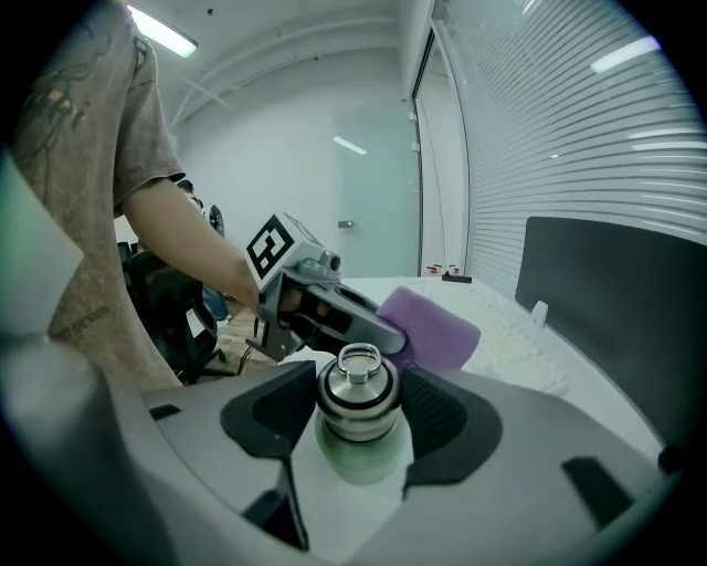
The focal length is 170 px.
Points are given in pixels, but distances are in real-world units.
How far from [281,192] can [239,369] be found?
1947mm

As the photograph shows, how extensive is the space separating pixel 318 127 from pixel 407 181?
1201 mm

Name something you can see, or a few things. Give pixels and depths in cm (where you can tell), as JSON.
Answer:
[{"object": "pale green drink bottle", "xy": [357, 442]}, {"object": "cloth", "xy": [430, 327], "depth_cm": 14.6}]

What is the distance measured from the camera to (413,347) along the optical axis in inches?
5.82

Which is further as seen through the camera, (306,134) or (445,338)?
(306,134)

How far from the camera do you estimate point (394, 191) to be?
5.208 ft

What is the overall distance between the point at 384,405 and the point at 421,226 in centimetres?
177.3

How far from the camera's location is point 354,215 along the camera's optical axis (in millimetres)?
1777

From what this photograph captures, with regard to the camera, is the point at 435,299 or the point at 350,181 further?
the point at 350,181

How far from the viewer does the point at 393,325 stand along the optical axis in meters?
0.15

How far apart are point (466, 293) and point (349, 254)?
1.55m

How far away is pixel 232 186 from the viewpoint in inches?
70.66

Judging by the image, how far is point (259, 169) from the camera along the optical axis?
1.72 meters

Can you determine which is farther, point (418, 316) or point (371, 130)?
point (371, 130)

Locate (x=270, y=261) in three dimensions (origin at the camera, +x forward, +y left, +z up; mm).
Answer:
(154, 86, 19)

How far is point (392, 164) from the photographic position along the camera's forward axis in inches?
58.66

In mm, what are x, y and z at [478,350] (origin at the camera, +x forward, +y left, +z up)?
(229, -201, -116)

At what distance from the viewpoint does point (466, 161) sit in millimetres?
596
